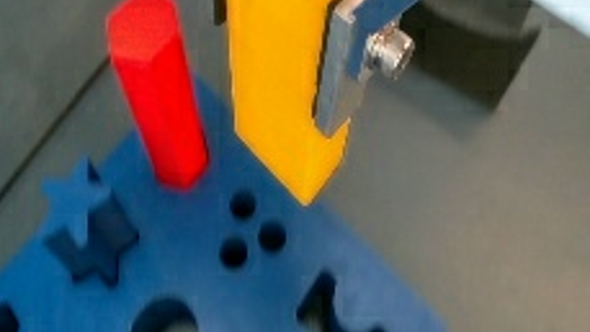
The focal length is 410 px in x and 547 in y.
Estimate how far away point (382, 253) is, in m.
0.31
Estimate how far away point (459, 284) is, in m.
0.30
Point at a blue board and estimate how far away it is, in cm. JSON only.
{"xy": [168, 258], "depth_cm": 26.3}
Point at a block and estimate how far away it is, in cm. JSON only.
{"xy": [148, 50], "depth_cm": 20.3}
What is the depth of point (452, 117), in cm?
35.7
